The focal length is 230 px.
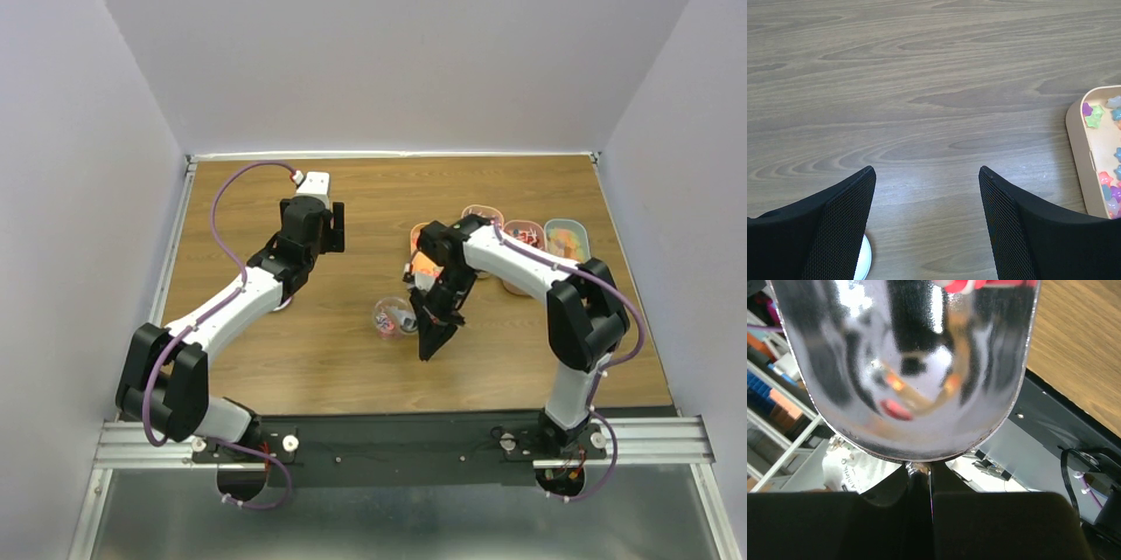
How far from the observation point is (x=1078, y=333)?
15.9 centimetres

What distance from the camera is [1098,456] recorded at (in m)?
0.279

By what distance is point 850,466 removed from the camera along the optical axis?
940 mm

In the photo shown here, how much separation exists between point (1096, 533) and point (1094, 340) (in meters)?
0.229

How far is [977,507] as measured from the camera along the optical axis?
1.29 inches

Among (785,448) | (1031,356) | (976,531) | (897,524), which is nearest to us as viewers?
(976,531)

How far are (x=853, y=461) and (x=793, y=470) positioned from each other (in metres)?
1.507

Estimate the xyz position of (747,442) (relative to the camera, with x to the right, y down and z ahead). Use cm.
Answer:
(-152.3, 17.3, 183.8)

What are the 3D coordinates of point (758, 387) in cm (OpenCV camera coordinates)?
(-145.0, -27.5, 185.3)

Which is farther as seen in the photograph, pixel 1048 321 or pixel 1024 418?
pixel 1024 418

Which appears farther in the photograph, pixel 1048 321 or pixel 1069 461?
pixel 1069 461

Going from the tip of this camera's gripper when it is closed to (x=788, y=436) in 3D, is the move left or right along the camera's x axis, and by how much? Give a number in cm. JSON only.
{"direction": "left", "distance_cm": 119.4}

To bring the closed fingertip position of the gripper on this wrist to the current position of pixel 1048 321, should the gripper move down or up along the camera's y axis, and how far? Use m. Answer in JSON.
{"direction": "up", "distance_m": 0.093}

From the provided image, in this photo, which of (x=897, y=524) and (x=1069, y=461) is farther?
(x=1069, y=461)

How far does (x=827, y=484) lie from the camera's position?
3.187 feet

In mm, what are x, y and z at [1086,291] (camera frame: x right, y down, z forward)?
(88, -76, 132)

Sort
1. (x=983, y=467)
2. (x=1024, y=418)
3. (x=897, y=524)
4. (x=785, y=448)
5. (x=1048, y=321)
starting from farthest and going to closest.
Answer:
(x=785, y=448), (x=983, y=467), (x=1024, y=418), (x=1048, y=321), (x=897, y=524)

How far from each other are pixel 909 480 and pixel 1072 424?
24.4 centimetres

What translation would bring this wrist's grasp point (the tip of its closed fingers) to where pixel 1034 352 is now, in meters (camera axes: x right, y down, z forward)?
(0.095, -0.082, 0.055)

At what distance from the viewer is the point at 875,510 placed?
4.3 cm

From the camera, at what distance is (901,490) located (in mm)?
80

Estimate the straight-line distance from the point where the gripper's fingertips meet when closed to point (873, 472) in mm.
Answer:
854

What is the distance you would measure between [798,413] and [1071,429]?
6.595ft

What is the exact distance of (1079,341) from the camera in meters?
0.164

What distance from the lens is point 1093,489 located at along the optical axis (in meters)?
0.387

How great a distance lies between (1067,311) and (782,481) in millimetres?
2415

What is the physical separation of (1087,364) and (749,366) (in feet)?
7.514
